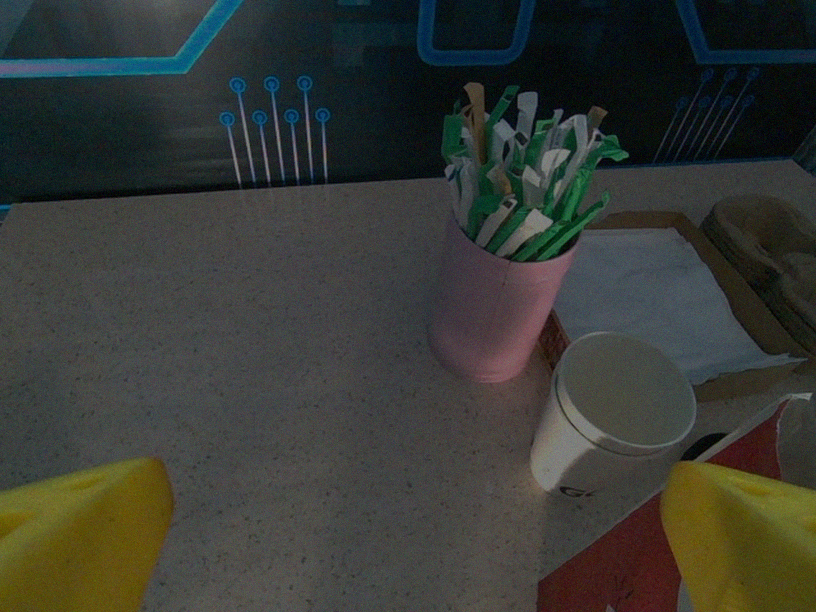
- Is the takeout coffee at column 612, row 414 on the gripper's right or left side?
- right
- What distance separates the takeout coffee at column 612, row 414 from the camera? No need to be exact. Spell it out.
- three hundred eighty-six millimetres
